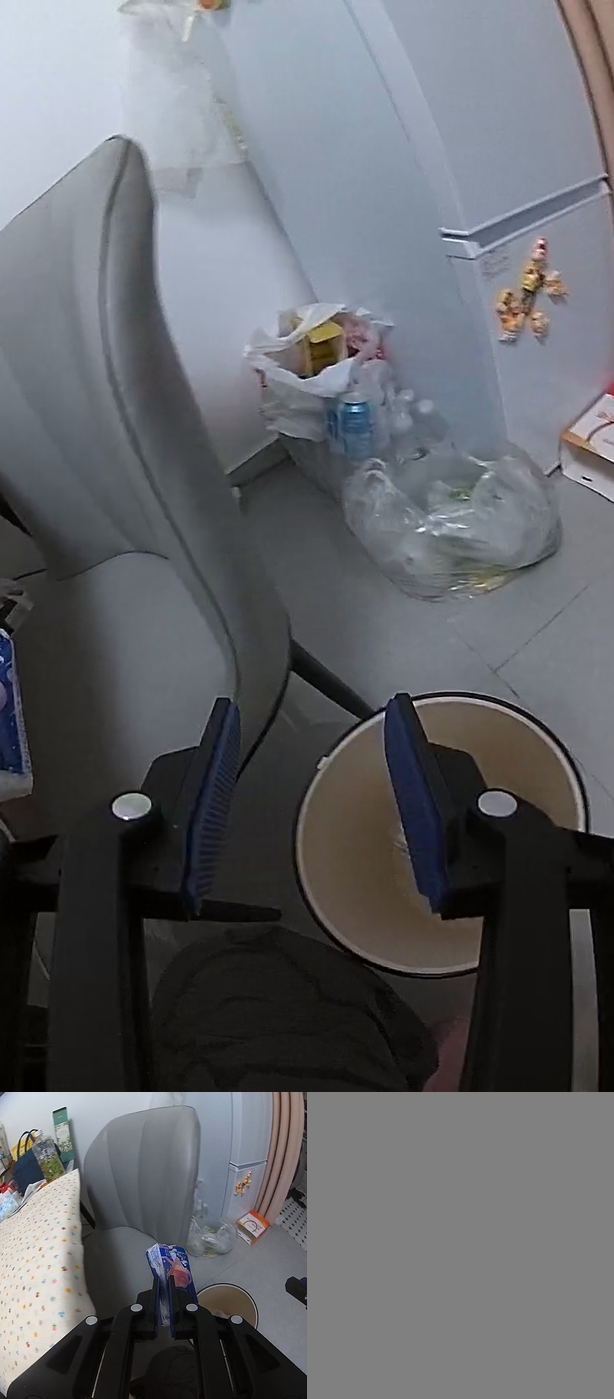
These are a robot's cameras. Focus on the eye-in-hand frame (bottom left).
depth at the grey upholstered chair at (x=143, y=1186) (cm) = 44.6
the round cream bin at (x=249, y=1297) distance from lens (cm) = 37.4
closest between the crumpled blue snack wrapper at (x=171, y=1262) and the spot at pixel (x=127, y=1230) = crumpled blue snack wrapper at (x=171, y=1262)
